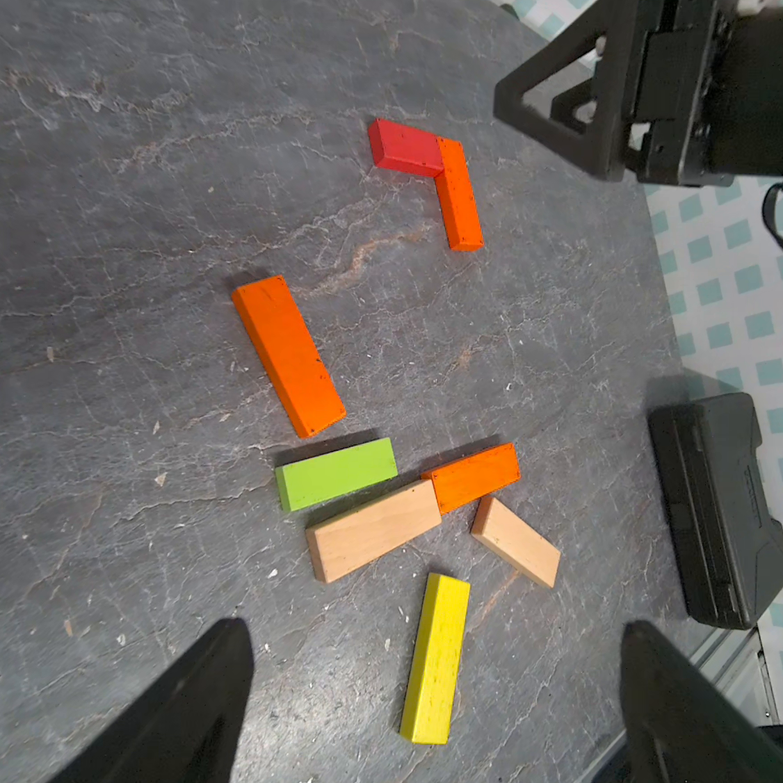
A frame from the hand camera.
To be level with the yellow block near (428,713), the gripper must still advance 10.7 cm.
Measured from the fingertips, the orange block near (275,324) is 21.3 cm away.
For the fingers to line up with the red block near (405,147), the hand should shift 2.0 cm left.
Ignoring sideways offset, the green block near (321,478) is ahead of the fingertips along the approach axis by 15.9 cm.
Centering the claw on the yellow block near (428,713) means moving it 0.2 cm left and 21.0 cm down.
With respect to the fingers, the green block near (321,478) is located on the left.
From the hand camera's perspective, the red block near (405,147) is offset from the gripper centerline by 7.7 cm up.
The remaining forward travel before the fingers are even with the red block near (405,147) is 34.1 cm.
